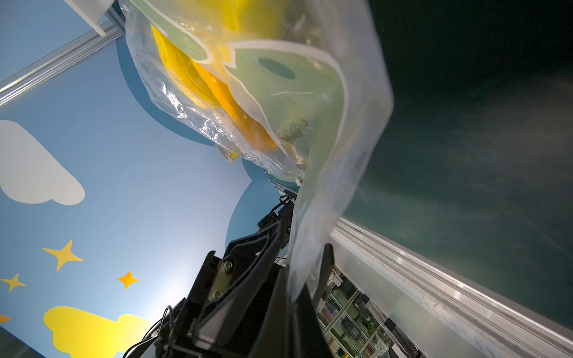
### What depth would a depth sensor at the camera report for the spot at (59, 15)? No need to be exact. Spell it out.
Twenty-one inches

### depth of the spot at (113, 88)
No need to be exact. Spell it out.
Twenty-four inches

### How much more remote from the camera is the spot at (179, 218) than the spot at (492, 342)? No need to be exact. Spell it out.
Twenty inches

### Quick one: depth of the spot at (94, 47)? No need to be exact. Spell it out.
Twenty-three inches

